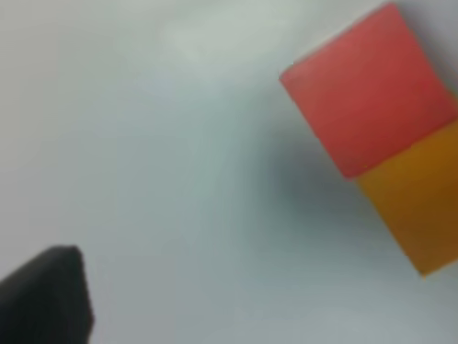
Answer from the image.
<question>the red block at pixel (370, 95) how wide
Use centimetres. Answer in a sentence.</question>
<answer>The breadth of the red block at pixel (370, 95) is about 3.9cm.</answer>
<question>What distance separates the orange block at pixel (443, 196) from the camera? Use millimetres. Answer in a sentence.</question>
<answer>Along the camera's viewing axis, the orange block at pixel (443, 196) is 169mm out.</answer>
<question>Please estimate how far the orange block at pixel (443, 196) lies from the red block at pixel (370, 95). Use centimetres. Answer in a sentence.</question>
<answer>The vector from the orange block at pixel (443, 196) to the red block at pixel (370, 95) has a length of 3.9cm.</answer>
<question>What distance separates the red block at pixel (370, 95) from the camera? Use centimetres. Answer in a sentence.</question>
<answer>The red block at pixel (370, 95) sits 16.4cm from the camera.</answer>
